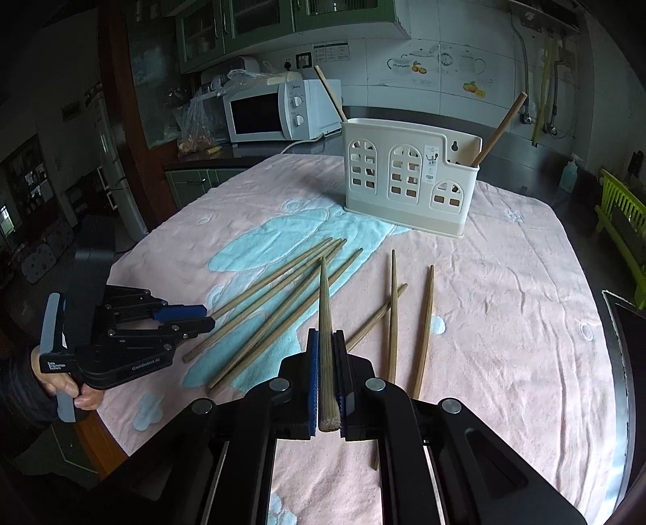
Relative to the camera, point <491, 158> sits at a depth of 29.8 in.
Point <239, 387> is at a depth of 7.5 in.
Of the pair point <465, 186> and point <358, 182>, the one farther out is point <358, 182>.
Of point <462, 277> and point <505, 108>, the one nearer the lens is point <462, 277>.
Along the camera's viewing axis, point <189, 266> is 12.5 in out.
